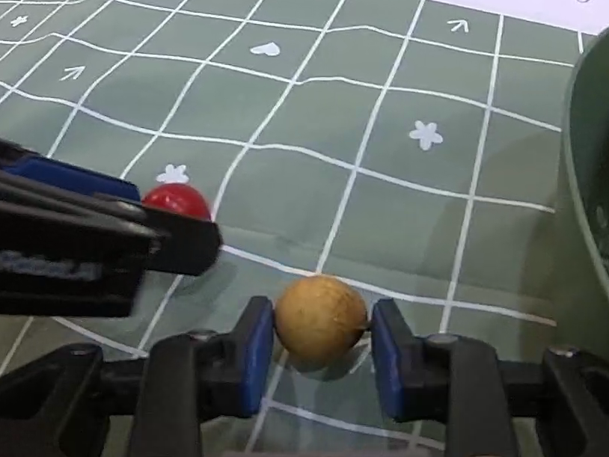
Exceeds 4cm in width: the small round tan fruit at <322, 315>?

no

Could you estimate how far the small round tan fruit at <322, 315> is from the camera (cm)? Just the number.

14.0

